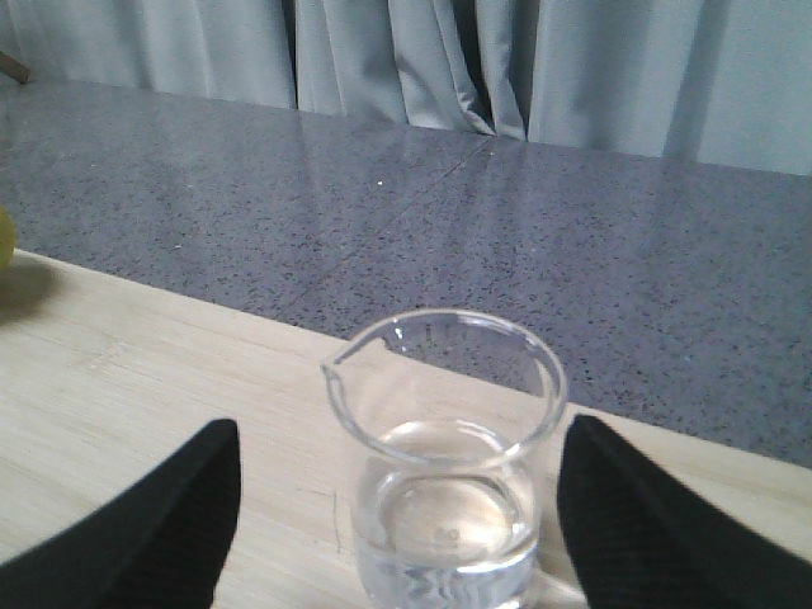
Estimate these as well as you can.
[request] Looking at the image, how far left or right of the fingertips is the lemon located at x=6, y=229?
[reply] Left 6.4 inches.
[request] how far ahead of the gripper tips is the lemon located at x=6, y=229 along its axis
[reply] 5.9 inches.
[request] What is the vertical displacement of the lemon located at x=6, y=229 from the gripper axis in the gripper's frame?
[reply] Up 0.2 inches.
